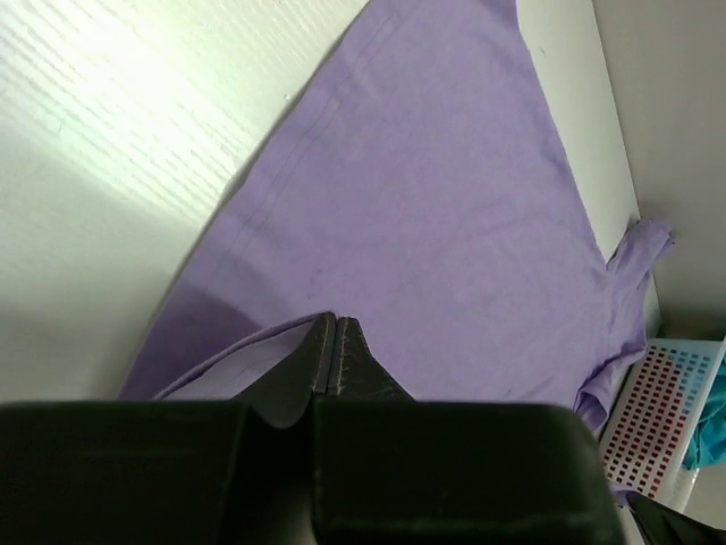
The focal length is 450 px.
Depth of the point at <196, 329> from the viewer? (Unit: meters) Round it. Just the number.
0.20
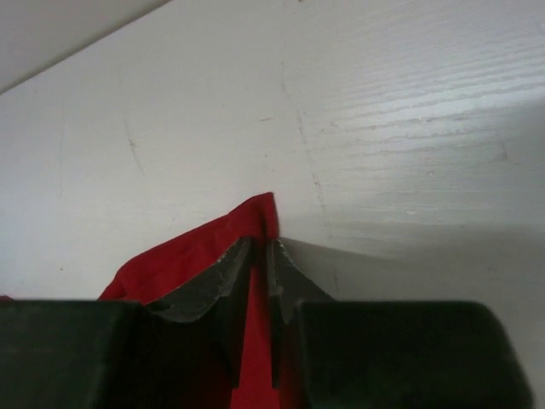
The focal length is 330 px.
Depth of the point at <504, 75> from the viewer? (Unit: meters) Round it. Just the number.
0.09
